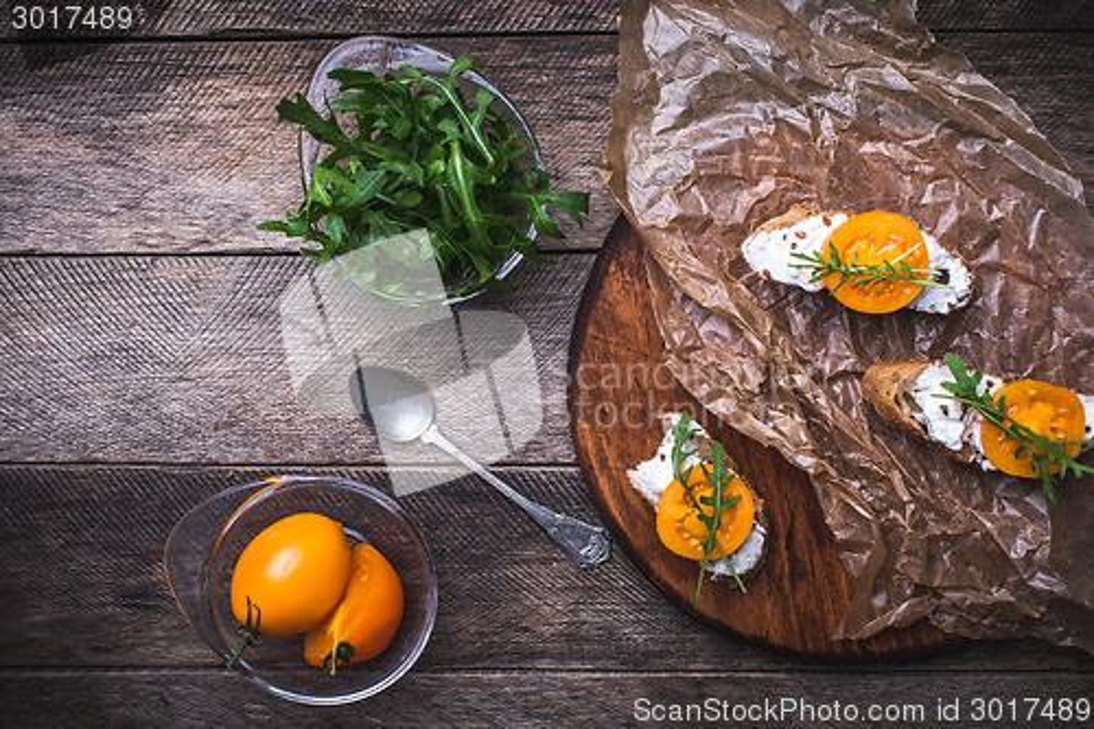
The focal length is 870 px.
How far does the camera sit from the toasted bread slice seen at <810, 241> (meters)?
0.374 meters.
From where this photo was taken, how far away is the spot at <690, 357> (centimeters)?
38.2 centimeters.
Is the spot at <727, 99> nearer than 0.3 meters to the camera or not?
No.
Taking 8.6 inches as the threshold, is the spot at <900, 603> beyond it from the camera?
Yes.
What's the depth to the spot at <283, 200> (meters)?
0.416 meters.
